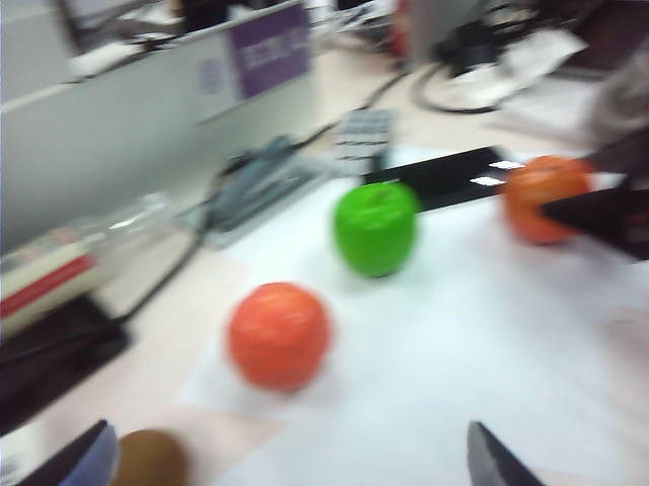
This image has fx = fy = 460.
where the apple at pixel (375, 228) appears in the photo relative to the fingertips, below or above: Above
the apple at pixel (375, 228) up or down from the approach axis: Down
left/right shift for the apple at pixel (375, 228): Right 41 mm
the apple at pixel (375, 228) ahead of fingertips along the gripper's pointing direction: 264 mm
